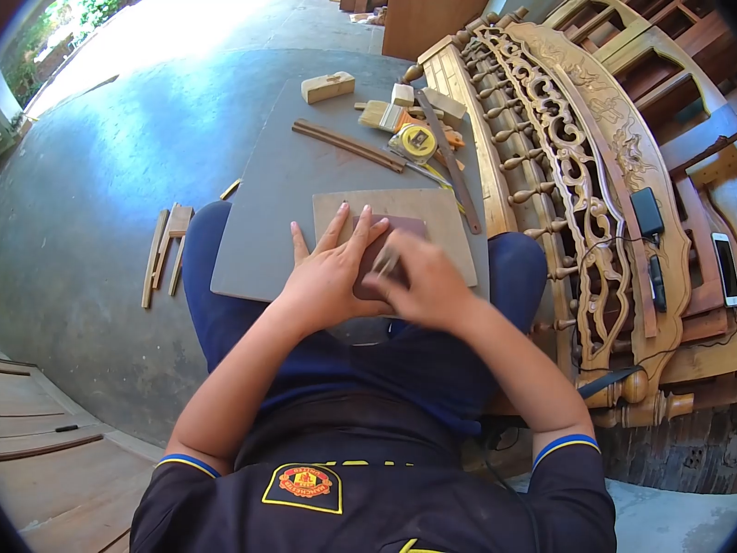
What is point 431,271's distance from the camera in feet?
0.948

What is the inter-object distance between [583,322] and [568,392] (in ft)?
0.857

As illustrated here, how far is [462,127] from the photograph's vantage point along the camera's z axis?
1.605ft

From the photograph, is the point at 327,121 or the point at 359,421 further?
the point at 327,121

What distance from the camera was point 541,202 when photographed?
25.27 inches

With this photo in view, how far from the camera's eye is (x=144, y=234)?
0.771 metres

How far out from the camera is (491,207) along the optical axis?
0.666 m

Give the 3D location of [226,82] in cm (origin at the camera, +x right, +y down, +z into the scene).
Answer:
(-71.9, -97.9, 104.2)

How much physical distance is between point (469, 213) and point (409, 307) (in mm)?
220

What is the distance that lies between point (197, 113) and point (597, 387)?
1671 millimetres

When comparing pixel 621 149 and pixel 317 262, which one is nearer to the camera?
pixel 317 262

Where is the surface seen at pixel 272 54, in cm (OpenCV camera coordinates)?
(-53.7, -122.8, 113.7)

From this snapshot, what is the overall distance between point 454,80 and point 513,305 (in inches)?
35.60

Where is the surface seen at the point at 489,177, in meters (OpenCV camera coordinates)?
(0.322, -0.268, 0.680)

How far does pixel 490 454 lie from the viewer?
0.724 meters

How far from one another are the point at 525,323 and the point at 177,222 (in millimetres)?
999

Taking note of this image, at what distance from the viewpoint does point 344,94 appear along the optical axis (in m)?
0.473

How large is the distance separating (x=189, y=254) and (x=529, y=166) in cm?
85.5

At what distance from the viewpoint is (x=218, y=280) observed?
0.342 m

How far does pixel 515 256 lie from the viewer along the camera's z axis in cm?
42.9
